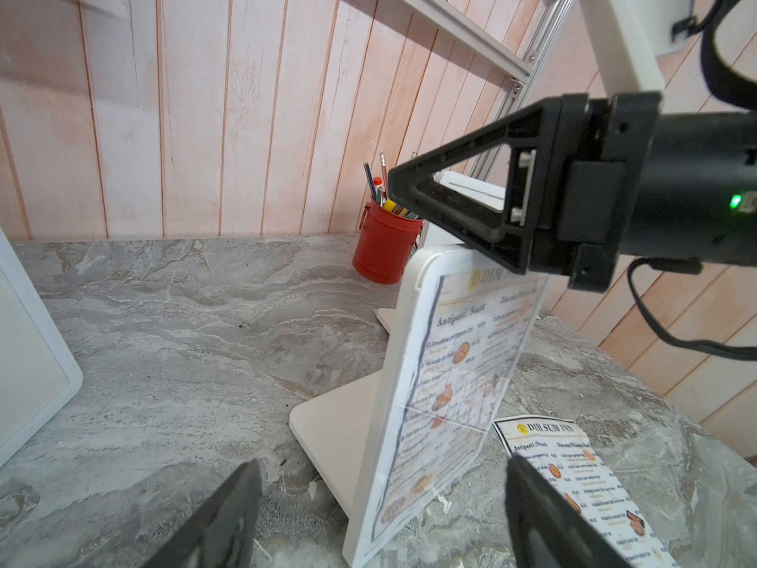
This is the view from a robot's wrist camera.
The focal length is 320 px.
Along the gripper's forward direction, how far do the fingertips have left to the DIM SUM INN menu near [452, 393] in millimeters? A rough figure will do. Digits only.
93
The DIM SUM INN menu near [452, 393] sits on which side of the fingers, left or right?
right
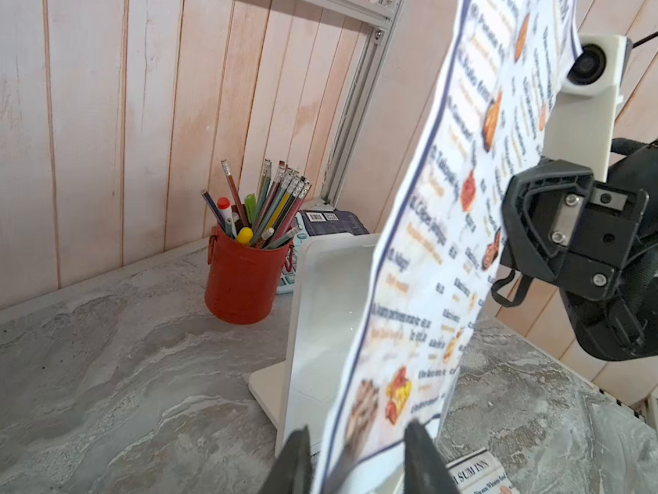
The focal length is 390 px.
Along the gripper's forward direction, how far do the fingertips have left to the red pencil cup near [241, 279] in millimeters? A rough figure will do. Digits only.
327
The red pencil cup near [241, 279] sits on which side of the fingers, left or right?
left
